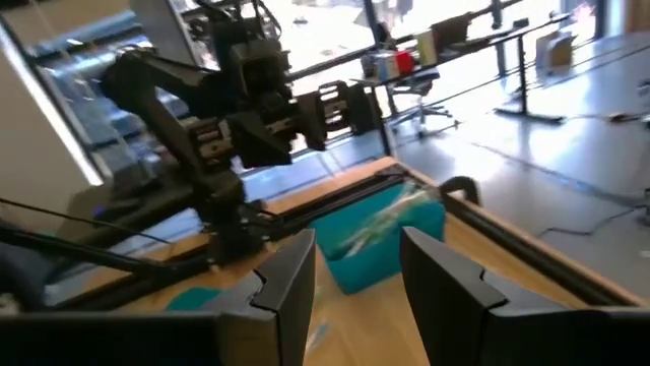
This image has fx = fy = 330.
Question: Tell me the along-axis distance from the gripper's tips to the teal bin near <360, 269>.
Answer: ~27.9 centimetres

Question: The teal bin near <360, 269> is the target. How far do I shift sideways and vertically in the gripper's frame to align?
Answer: 2.7 centimetres to the right and 21.1 centimetres down

